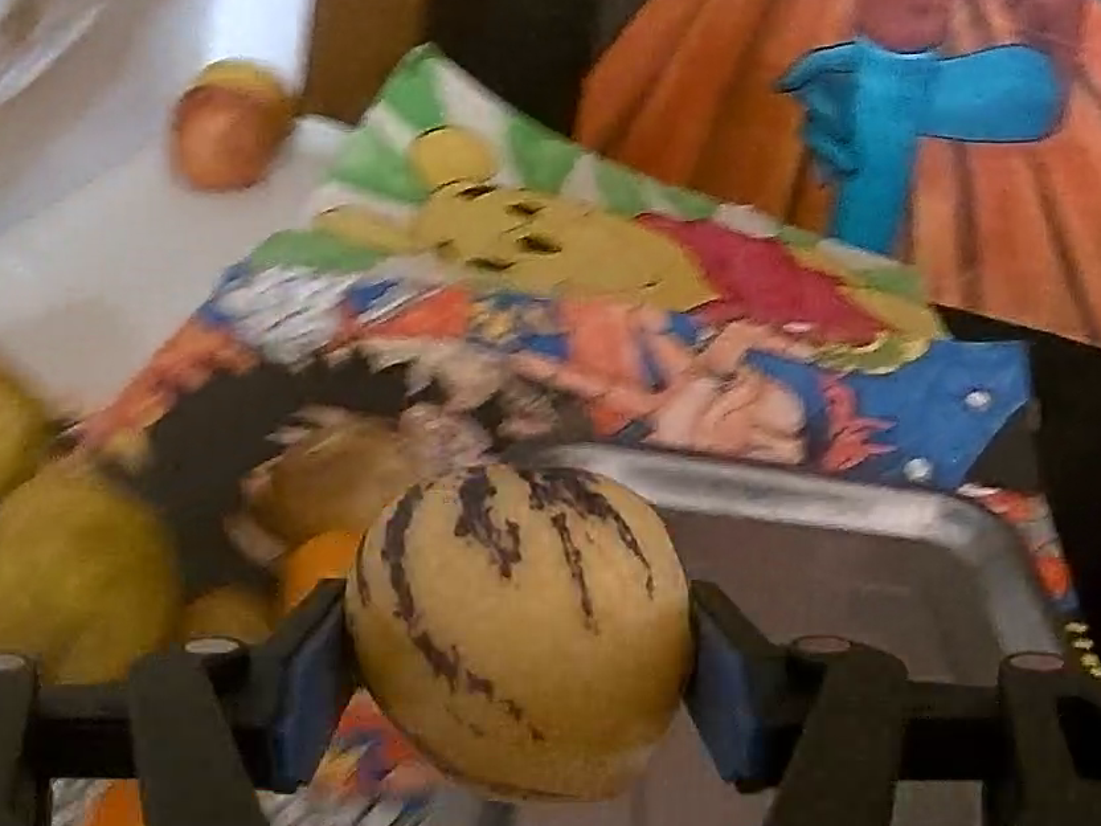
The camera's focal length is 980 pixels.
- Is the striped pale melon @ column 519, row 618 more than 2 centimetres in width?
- yes
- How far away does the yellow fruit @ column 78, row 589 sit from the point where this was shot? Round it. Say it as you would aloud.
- twenty centimetres
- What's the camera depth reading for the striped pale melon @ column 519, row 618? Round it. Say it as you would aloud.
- twelve centimetres
